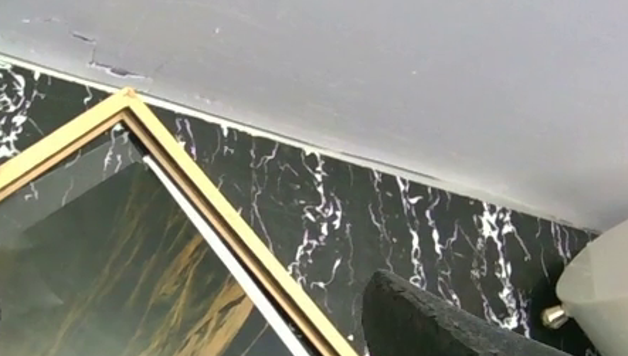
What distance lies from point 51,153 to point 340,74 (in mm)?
278

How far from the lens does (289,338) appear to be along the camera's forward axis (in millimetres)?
559

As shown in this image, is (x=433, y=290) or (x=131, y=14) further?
(x=433, y=290)

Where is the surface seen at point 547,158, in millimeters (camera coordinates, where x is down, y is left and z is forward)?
(-21, -263, 775)

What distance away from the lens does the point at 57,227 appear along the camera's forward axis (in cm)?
46.5

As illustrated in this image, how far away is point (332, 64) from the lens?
58.6 centimetres

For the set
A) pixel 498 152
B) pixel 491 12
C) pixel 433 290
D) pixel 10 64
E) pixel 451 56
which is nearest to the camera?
pixel 10 64

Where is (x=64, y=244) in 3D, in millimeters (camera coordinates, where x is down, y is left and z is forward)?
(53, 199, 463)

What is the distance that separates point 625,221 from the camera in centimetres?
85.0

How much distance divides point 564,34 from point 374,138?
20.5cm

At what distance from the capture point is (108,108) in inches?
20.51

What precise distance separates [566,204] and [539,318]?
0.172 metres

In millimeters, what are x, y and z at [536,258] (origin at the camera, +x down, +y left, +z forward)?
(102, -271, 827)

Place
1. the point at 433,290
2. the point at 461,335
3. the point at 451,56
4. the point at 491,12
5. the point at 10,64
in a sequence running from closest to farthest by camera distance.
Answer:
the point at 461,335
the point at 10,64
the point at 491,12
the point at 451,56
the point at 433,290

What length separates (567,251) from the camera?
87.1 cm

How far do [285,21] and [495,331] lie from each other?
0.451 metres

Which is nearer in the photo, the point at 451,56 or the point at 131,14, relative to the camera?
the point at 131,14

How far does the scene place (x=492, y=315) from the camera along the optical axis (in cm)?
74.0

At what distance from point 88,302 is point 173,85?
0.753 feet

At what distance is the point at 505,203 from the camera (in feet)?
2.732

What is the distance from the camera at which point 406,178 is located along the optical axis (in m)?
0.744

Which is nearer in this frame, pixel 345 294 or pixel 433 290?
pixel 345 294

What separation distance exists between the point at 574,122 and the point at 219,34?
401mm
